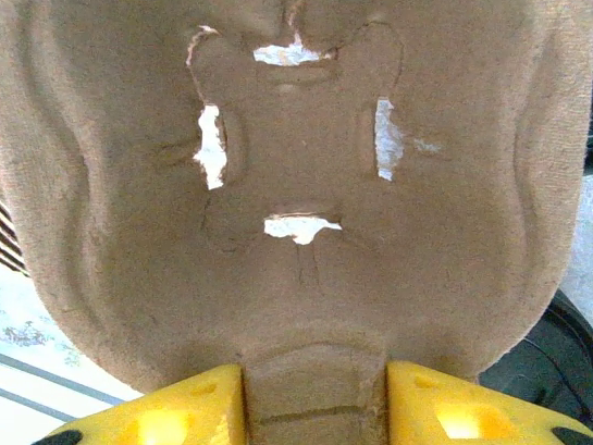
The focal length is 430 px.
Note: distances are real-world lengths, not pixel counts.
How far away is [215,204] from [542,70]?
0.076 metres

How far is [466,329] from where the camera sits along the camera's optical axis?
8.8cm

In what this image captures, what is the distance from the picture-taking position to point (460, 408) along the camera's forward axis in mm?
70

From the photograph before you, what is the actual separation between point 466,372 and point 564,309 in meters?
0.118

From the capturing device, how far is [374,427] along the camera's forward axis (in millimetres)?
83

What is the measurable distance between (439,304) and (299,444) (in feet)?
0.134

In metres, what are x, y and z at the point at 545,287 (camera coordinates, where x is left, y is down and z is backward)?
(-0.049, 0.013, -0.081)

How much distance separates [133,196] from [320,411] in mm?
57

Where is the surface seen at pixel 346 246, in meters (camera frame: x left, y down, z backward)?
(-0.013, 0.006, -0.107)

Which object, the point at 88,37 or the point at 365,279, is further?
the point at 365,279

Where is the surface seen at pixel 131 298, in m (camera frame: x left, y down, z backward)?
(0.034, 0.016, -0.089)

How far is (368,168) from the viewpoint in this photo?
10.6 cm

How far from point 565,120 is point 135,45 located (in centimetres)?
8.1

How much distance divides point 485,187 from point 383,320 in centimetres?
3.4

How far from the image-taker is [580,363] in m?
0.167

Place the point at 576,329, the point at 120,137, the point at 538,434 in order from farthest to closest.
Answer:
the point at 576,329
the point at 120,137
the point at 538,434

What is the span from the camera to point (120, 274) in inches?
3.42

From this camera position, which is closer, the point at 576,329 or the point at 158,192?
the point at 158,192

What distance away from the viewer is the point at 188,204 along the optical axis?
0.102 metres

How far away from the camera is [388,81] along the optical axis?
0.094 m

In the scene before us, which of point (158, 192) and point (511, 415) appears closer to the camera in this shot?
point (511, 415)

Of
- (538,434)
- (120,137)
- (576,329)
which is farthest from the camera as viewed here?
(576,329)

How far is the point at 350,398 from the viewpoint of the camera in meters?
0.081
